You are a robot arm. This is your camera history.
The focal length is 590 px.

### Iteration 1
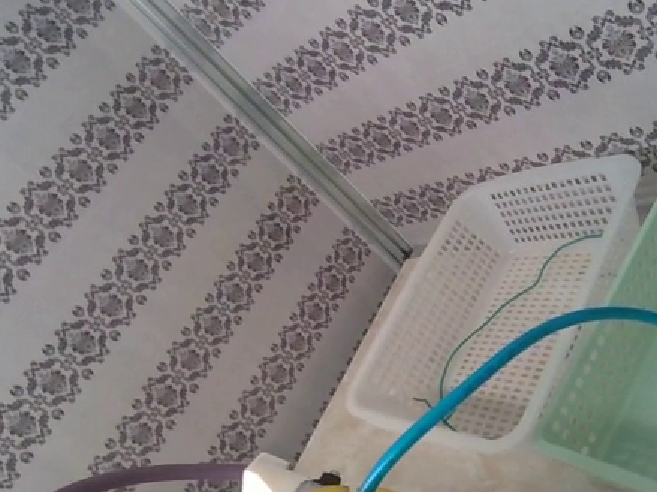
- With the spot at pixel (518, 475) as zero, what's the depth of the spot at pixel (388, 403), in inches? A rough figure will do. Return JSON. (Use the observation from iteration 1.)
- {"value_in": 5}
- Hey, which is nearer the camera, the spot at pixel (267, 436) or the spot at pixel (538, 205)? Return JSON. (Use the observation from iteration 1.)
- {"value": "spot at pixel (538, 205)"}

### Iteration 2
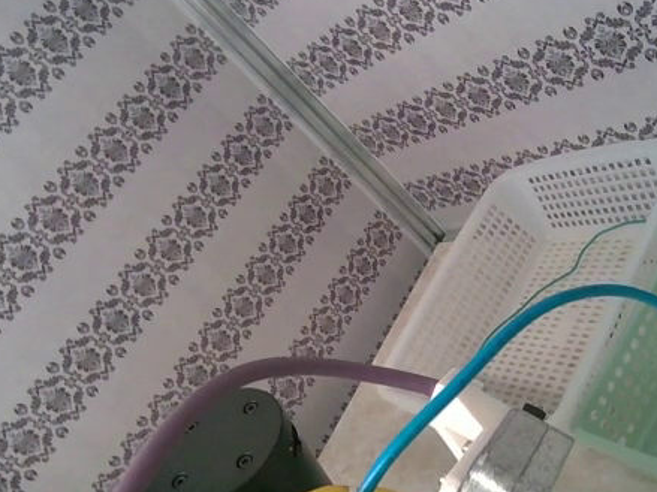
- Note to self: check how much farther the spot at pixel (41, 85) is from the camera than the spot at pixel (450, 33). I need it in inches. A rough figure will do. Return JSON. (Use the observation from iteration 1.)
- {"value_in": 5}
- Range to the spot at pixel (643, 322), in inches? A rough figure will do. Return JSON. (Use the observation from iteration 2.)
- {"value_in": 20}
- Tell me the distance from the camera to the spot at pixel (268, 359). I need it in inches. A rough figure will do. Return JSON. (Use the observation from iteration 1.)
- {"value_in": 36}
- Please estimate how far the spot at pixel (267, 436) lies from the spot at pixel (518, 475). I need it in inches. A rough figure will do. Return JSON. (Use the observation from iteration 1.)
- {"value_in": 17}
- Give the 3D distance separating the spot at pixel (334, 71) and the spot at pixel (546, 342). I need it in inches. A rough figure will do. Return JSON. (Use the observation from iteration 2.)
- {"value_in": 19}
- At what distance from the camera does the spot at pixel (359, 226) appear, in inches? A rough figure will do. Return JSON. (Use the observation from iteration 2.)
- {"value_in": 39}
